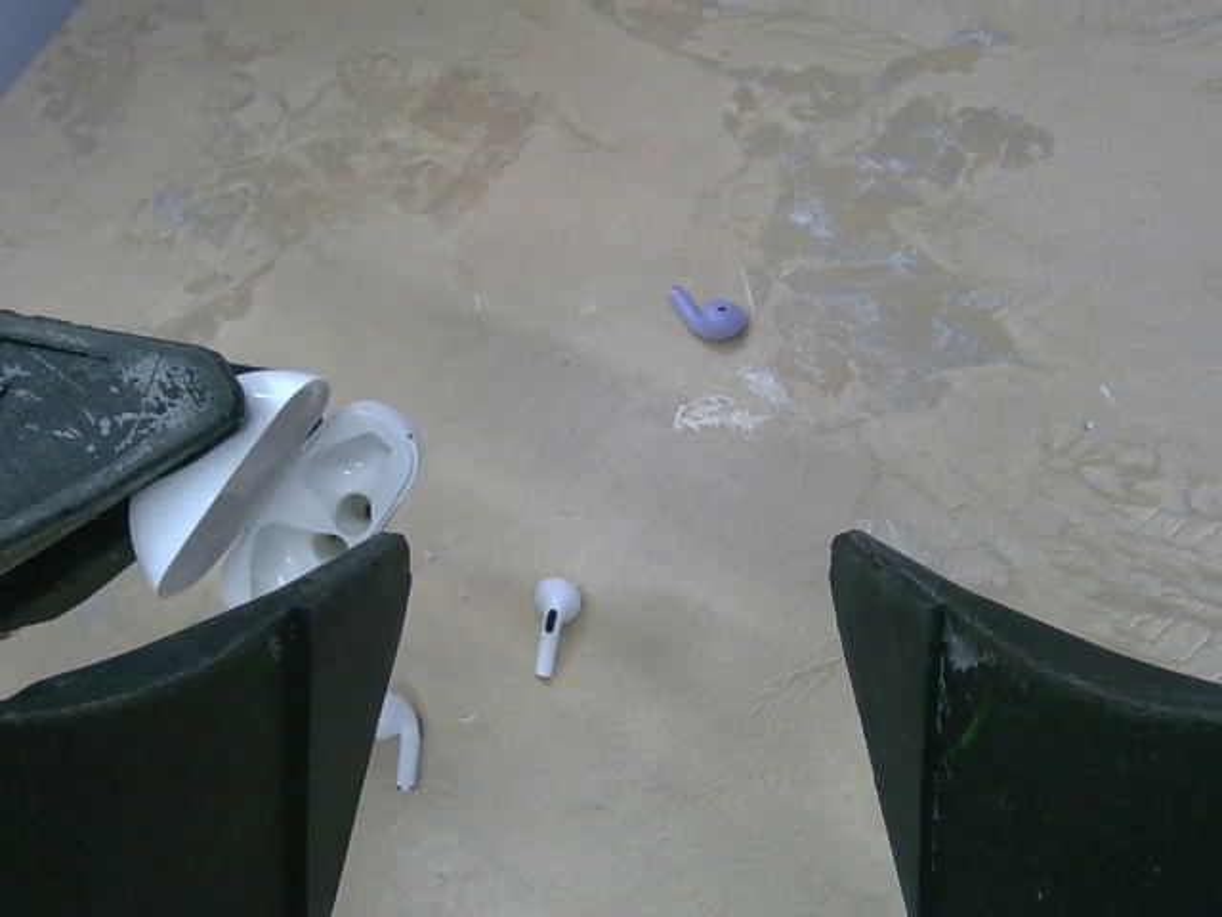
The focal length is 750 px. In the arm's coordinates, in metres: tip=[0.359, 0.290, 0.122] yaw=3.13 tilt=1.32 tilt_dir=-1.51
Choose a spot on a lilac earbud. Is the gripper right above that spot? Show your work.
Lilac earbud: at (722, 319)
Going straight down, the gripper lands at: (713, 645)
Error right in the picture ≈ 0.012 m
Error up in the picture ≈ 0.113 m
Picture right, in the arm's axes = (cos(yaw), sin(yaw)) = (cos(3.13), sin(3.13)) = (-1.000, 0.012)
Picture up, in the arm's axes = (-sin(yaw), cos(yaw)) = (-0.012, -1.000)
Move = error right × picture right + error up × picture up = 0.012 × (-1.000, 0.012) + 0.113 × (-0.012, -1.000) = (-0.013, -0.113) m
Goal = tip + move = (0.359, 0.290) + (-0.013, -0.113) = (0.346, 0.177) m
Distance to move = √((-0.013)² + (-0.113)²) = 0.114 m
Lined up (within 0.02 m)? 0.114 ≥ 0.02, so no
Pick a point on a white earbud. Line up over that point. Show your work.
White earbud: at (558, 600)
Going straight down, the gripper lands at: (713, 645)
Error right in the picture ≈ -0.049 m
Error up in the picture ≈ 0.015 m
Picture right, in the arm's axes = (cos(yaw), sin(yaw)) = (cos(3.13), sin(3.13)) = (-1.000, 0.012)
Picture up, in the arm's axes = (-sin(yaw), cos(yaw)) = (-0.012, -1.000)
Move = error right × picture right + error up × picture up = -0.049 × (-1.000, 0.012) + 0.015 × (-0.012, -1.000) = (0.049, -0.016) m
Goal = tip + move = (0.359, 0.290) + (0.049, -0.016) = (0.408, 0.274) m
Distance to move = √(0.049² + (-0.016)²) = 0.052 m
Lined up to begin with (within 0.02 m)? 0.052 ≥ 0.02, so no
